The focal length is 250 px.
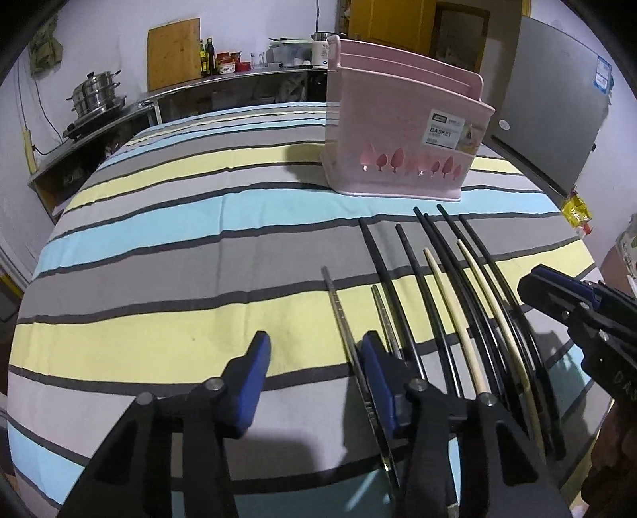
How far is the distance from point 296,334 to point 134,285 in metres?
0.117

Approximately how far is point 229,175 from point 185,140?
0.154m

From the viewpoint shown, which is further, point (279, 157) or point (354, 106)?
point (279, 157)

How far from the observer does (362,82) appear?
0.426 ft

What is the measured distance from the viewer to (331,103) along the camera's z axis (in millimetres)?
184

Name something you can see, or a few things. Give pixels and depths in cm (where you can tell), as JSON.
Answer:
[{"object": "steamer pot", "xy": [97, 93]}, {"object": "metal chopstick", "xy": [342, 318], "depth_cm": 13.3}, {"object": "counter", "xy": [122, 118]}, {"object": "wooden cutting board", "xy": [173, 51]}, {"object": "striped tablecloth", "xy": [159, 247], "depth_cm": 15.7}, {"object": "grey fridge", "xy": [557, 111]}]

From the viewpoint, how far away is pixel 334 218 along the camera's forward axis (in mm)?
182

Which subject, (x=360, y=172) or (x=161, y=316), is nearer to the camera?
(x=161, y=316)

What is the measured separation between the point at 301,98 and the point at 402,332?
1731mm

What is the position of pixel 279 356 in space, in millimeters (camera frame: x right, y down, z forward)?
(-18, 42, 119)

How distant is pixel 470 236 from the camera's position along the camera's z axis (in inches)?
7.32

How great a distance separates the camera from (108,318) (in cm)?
11.9

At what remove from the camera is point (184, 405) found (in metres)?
0.065

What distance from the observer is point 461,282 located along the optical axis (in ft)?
0.498

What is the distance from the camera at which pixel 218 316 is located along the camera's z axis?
0.424 feet

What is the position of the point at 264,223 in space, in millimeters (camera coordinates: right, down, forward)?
(-37, -37, 175)

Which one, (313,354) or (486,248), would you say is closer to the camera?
(313,354)

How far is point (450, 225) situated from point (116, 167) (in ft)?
1.392
